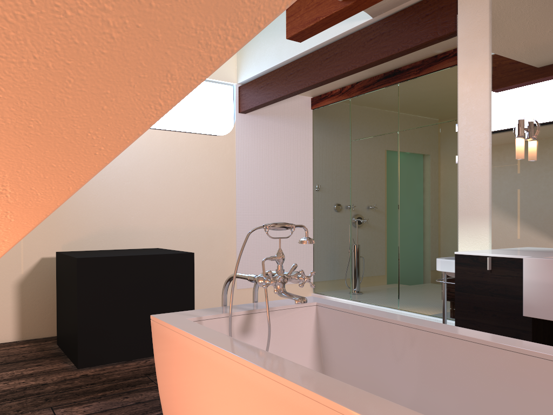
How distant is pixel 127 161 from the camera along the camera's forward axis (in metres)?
4.57

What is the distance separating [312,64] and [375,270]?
216cm

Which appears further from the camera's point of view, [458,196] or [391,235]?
[391,235]

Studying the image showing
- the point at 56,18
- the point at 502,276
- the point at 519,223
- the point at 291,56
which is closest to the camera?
the point at 56,18

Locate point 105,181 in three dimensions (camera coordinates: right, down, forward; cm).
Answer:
(-160, -42, 446)

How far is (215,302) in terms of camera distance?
5.12 m

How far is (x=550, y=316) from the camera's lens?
2082mm

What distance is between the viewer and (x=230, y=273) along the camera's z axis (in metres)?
5.22

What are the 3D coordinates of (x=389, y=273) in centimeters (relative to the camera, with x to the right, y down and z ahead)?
(114, 47, 482)

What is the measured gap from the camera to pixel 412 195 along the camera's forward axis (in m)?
4.57

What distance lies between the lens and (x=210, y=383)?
1.45 meters

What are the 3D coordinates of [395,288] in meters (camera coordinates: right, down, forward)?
(1.18, 0.61, 4.77)

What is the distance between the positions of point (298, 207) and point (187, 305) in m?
2.35

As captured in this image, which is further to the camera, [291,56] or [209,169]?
[209,169]

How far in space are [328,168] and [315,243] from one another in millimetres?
917

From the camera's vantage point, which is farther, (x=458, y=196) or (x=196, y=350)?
(x=458, y=196)

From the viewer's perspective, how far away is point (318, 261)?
18.9ft

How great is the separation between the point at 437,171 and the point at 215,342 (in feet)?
11.2

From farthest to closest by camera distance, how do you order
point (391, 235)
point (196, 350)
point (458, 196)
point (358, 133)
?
point (358, 133)
point (391, 235)
point (458, 196)
point (196, 350)

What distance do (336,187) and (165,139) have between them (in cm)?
197

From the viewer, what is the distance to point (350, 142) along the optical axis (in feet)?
17.4

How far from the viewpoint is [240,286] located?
528 cm

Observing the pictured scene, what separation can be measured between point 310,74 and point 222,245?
201 cm
